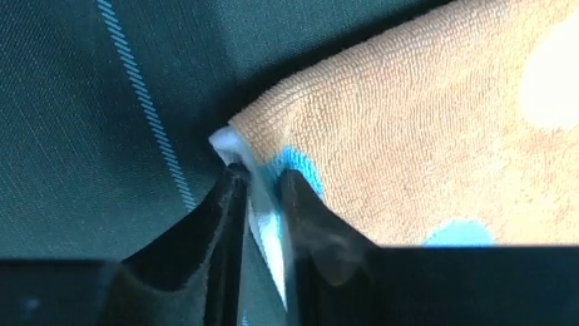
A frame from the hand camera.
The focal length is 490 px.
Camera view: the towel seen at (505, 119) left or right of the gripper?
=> Right
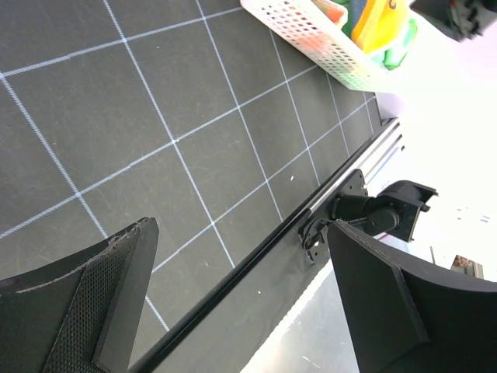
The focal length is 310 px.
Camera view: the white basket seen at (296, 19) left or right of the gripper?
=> Right
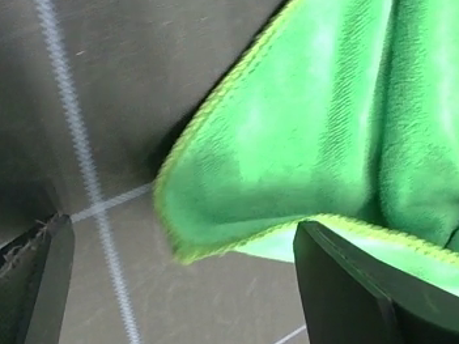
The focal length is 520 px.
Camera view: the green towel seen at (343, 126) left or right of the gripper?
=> Right
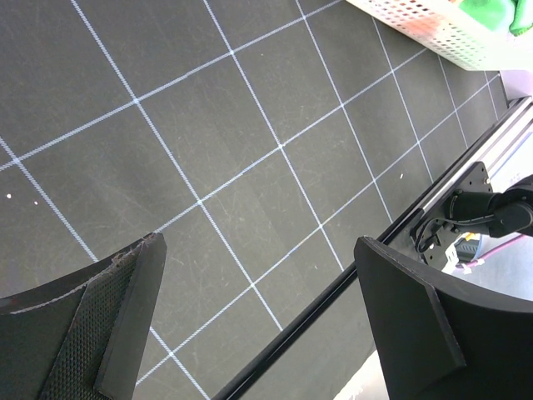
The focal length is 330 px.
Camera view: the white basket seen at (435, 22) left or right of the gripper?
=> Right
